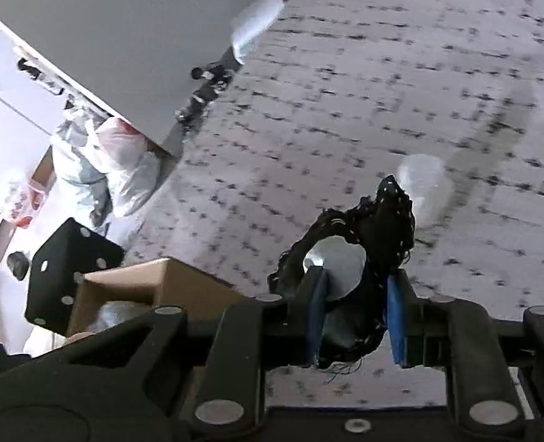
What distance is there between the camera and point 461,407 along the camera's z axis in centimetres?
5.8

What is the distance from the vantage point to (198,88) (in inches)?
59.62

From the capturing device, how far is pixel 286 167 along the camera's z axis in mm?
442

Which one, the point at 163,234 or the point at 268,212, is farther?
the point at 163,234

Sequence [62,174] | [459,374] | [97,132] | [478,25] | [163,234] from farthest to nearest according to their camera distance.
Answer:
[62,174], [97,132], [163,234], [478,25], [459,374]

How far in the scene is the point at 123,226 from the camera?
5.199 feet

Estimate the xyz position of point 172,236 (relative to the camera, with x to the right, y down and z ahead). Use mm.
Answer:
(-113, 19, 525)

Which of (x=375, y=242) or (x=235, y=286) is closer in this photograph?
(x=375, y=242)

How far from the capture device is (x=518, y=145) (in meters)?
0.286

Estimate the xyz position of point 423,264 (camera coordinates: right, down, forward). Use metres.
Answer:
(0.100, 0.031, 0.301)

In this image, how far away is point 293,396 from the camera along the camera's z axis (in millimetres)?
331

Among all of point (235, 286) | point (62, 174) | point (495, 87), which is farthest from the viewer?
point (62, 174)

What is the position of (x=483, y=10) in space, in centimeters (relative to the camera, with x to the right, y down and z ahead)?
(18.0, -18.2, 34.5)

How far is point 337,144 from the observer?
41.1 cm

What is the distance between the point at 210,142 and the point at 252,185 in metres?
0.112

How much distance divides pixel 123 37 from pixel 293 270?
4.540 feet

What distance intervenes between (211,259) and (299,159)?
0.135m

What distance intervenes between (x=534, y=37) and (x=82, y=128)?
1.532 m

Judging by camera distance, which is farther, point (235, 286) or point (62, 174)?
point (62, 174)

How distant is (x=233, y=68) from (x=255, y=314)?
1.460m

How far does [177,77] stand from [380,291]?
145.8 centimetres

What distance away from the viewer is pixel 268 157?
463 millimetres

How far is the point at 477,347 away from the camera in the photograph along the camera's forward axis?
7.4cm
